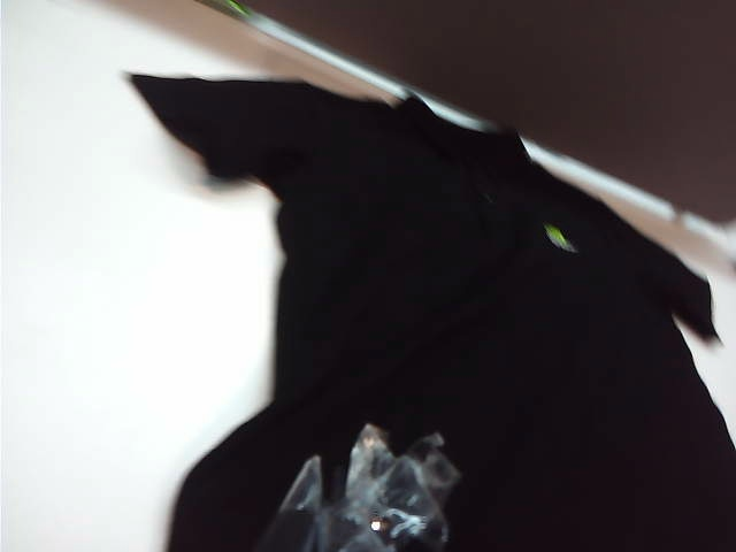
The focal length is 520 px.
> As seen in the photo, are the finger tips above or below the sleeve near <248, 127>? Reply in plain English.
In the photo, the finger tips are below the sleeve near <248, 127>.
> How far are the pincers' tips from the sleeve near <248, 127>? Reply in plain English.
Straight-line range from the fingertips to the sleeve near <248, 127>: 16.2 inches.
